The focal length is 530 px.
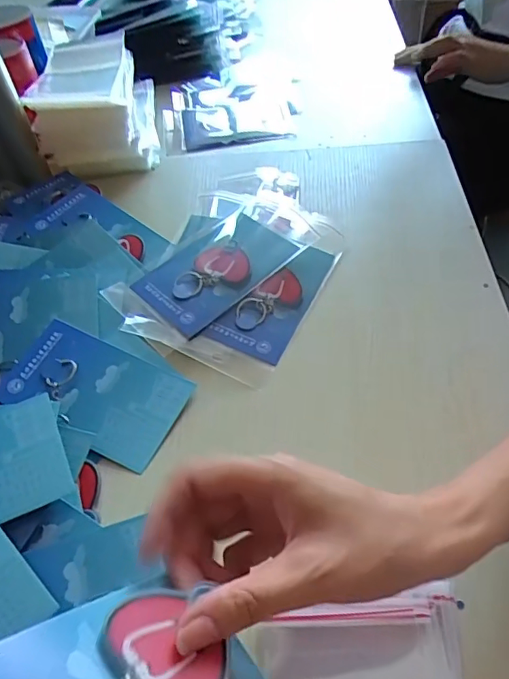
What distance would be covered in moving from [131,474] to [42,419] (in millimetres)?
74

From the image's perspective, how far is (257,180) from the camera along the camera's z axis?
1.970 feet

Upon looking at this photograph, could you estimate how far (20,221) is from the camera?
548mm

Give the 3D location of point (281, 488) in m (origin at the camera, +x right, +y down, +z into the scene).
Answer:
(0.012, 0.065, 0.234)

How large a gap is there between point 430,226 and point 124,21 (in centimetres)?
79.3

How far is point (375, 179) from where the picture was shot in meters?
0.592

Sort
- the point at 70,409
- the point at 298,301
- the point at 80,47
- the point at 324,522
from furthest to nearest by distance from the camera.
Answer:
the point at 80,47
the point at 298,301
the point at 70,409
the point at 324,522

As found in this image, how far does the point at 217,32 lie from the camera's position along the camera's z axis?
89.8 centimetres

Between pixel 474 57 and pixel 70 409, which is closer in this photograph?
pixel 70 409

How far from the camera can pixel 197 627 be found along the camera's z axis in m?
0.204

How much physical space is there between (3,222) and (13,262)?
8.7 centimetres

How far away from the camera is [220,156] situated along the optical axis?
0.653m

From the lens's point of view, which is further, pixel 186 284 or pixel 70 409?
pixel 186 284

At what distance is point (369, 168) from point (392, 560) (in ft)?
1.621

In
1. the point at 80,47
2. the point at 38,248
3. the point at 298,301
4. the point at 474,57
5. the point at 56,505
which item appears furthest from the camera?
the point at 474,57

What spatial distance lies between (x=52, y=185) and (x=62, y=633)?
507mm

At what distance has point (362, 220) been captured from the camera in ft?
1.797

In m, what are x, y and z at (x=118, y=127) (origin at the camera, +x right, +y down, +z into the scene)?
(-0.154, -0.239, 0.598)

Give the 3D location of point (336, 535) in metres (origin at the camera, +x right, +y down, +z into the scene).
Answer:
(0.035, 0.082, 0.224)

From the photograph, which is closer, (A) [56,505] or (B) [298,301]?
(A) [56,505]

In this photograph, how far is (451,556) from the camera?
23.1 centimetres

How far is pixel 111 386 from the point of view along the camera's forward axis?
41.5cm

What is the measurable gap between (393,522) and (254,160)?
1.679 feet
